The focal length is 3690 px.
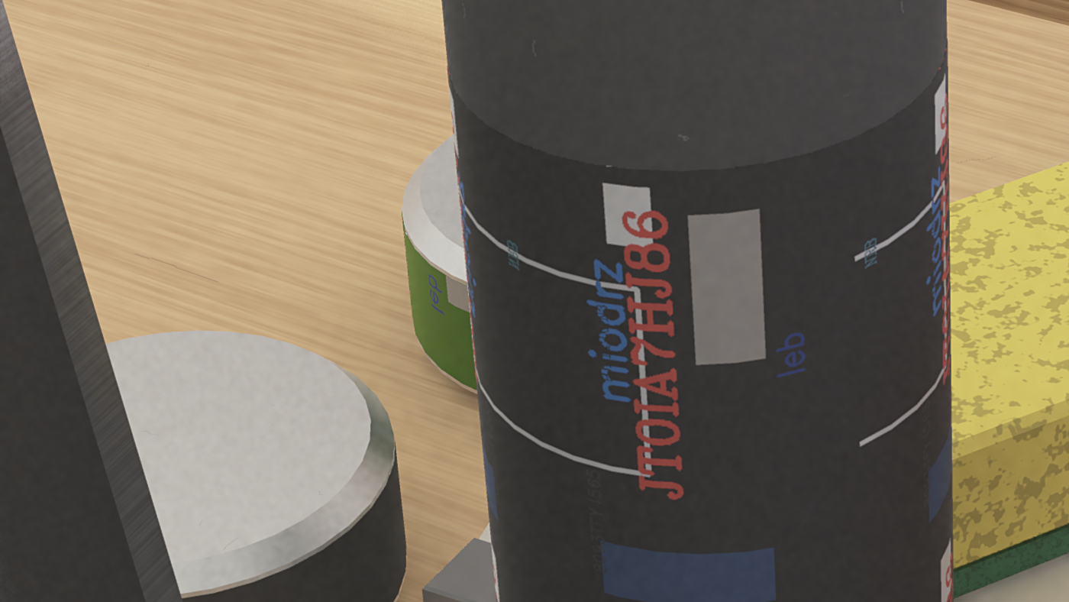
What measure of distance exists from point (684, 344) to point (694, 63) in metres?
0.047

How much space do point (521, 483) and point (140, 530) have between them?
64 millimetres

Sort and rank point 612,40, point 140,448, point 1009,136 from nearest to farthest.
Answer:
point 612,40 → point 140,448 → point 1009,136

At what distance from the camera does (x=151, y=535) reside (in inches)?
23.53

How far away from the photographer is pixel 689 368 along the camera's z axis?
0.549 m

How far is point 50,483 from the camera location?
57.3cm

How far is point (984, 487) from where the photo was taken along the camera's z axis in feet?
2.220

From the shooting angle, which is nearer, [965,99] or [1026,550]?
[1026,550]

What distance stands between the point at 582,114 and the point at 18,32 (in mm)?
402

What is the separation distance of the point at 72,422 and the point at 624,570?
0.293 feet

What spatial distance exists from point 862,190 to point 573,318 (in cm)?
4.7

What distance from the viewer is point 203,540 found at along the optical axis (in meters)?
0.660

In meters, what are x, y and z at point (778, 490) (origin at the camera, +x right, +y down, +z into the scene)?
(0.037, 0.029, 0.562)

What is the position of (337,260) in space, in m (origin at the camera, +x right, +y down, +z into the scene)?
(-0.043, -0.009, 0.806)

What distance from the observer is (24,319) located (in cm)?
56.5

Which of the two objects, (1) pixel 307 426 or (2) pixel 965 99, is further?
(2) pixel 965 99

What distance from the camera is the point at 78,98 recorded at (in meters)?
0.877

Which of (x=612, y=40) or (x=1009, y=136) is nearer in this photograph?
(x=612, y=40)

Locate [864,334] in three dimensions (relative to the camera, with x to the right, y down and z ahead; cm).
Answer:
(5.0, 0.5, 55.4)

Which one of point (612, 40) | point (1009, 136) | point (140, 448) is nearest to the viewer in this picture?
point (612, 40)

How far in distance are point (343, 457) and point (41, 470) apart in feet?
0.380

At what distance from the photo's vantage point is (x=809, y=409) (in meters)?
0.556

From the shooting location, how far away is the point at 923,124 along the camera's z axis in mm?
548
